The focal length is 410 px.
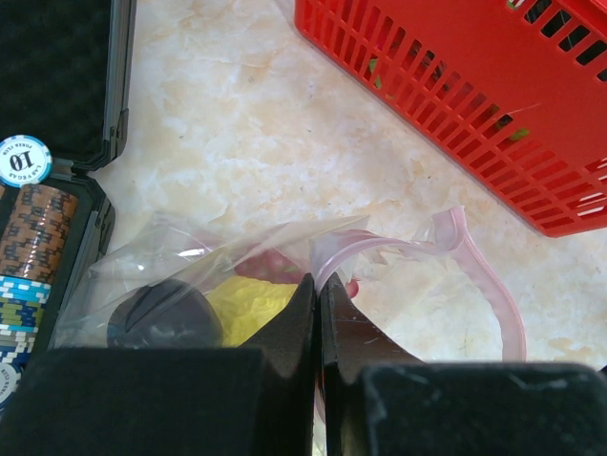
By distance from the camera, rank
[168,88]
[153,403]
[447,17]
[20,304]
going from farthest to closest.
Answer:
[168,88] > [447,17] > [20,304] > [153,403]

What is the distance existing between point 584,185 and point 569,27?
0.526ft

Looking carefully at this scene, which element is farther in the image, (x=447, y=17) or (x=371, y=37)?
(x=371, y=37)

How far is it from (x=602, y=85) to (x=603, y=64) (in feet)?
0.062

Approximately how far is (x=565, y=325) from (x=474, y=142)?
0.217m

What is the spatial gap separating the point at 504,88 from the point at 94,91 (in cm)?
33.0

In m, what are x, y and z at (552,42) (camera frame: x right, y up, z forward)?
(0.174, 0.130, 0.278)

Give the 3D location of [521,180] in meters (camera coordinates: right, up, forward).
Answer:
(0.220, 0.048, 0.405)

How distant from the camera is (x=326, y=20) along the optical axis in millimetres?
420

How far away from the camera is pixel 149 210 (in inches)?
15.05

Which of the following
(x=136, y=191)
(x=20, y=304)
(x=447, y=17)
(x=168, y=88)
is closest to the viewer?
(x=20, y=304)

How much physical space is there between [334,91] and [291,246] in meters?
0.190

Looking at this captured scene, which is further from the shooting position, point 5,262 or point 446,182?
point 446,182

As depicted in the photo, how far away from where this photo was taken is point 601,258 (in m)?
0.458

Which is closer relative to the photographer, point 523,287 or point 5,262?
point 5,262

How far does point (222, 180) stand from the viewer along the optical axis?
0.404 m

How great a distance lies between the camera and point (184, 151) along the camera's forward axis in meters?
0.406

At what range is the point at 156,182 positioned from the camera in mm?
392

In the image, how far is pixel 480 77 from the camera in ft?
1.125

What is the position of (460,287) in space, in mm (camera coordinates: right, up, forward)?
(161, -61, 415)

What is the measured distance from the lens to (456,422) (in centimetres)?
3.0

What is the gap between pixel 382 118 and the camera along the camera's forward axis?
1.511ft

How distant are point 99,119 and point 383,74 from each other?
27.6 centimetres
